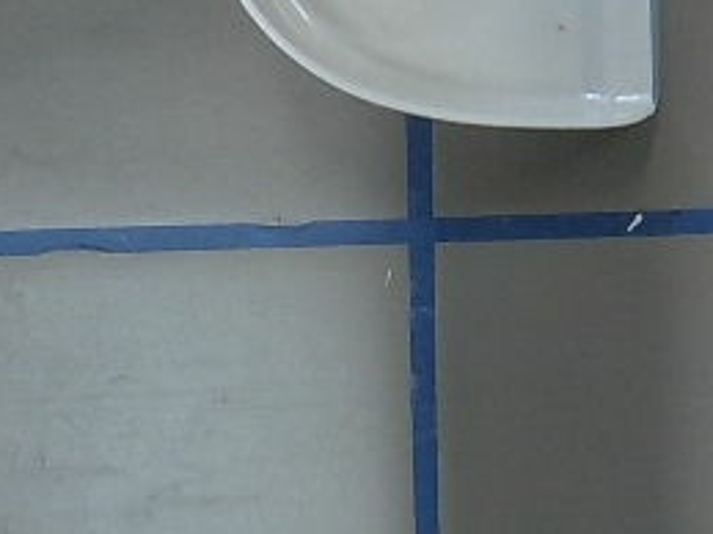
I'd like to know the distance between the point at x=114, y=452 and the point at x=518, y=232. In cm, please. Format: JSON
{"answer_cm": 18.2}

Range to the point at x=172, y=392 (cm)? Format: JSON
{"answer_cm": 51.0}

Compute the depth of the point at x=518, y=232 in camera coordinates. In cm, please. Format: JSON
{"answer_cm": 49.8}

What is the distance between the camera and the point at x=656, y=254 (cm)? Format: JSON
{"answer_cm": 49.9}

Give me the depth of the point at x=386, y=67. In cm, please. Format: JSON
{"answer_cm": 48.4}

